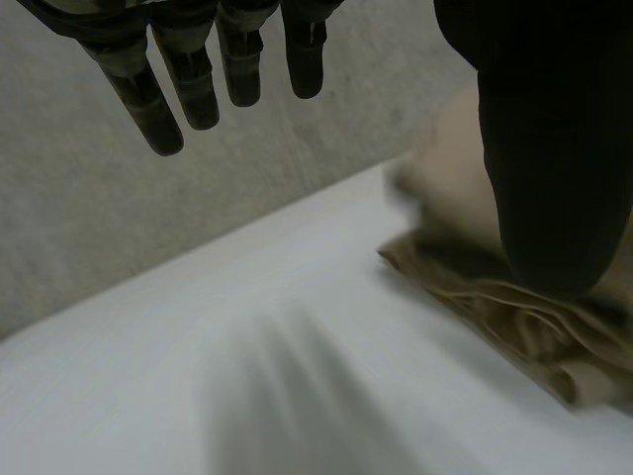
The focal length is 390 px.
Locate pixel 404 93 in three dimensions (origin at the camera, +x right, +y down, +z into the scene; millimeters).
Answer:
(166, -282, 740)

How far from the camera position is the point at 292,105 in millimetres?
670

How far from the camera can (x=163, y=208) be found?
2.079 ft

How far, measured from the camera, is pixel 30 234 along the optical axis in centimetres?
57.6

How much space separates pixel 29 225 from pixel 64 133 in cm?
14.7

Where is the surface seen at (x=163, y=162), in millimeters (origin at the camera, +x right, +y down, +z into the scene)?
(-245, -125, 618)

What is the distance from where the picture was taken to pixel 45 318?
0.604 metres

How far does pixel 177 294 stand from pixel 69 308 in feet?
0.747

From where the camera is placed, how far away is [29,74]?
533mm

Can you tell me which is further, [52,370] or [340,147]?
[340,147]

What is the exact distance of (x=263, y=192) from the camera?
2.251 feet

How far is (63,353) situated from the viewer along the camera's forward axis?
1.548 feet

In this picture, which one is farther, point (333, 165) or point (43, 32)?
point (333, 165)

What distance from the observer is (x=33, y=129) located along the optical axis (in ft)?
1.797

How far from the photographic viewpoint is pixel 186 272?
0.583 meters

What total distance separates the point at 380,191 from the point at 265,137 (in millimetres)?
220

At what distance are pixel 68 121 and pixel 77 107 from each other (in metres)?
0.024

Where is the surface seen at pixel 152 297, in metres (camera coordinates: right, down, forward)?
(-0.230, 0.079, 0.540)

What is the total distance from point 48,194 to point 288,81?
1.355 ft

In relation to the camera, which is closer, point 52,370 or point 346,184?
point 52,370

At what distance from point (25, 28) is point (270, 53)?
0.338 metres
